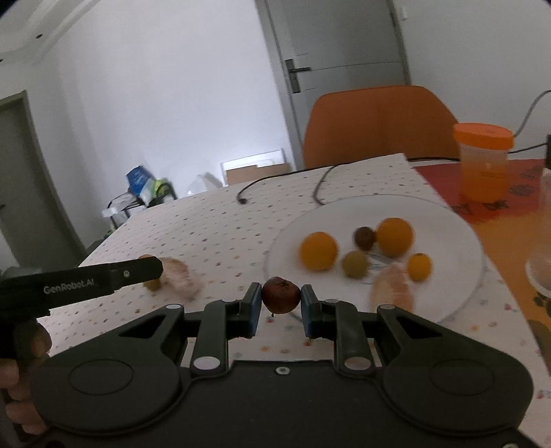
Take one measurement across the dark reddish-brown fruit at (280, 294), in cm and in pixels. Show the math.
Physical size: about 1.8 cm
Endpoints: (267, 308), (292, 283)
Apparent size = sqrt((292 - 267)^2 + (308 - 283)^2) = 35 px
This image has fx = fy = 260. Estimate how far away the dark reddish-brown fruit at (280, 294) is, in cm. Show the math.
Distance = focal length * physical size / apparent size = 260 * 1.8 / 35 = 13.4 cm
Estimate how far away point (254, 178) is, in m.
1.757
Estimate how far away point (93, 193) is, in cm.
201.6
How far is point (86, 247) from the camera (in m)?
2.291
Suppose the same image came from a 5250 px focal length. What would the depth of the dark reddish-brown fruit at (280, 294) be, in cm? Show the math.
Distance = focal length * physical size / apparent size = 5250 * 1.8 / 35 = 270.0 cm
